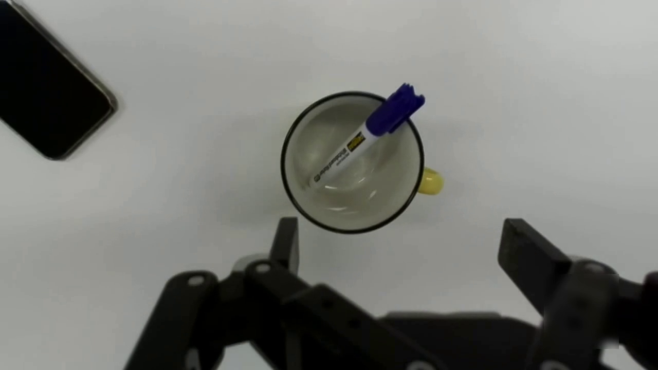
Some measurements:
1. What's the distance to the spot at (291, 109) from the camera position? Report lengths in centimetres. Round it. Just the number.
32
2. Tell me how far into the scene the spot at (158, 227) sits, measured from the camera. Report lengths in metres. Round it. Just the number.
0.33
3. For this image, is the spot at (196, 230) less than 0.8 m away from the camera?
yes
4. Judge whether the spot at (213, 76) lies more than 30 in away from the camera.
no
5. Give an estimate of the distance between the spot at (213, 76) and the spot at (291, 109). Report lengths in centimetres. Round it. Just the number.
7
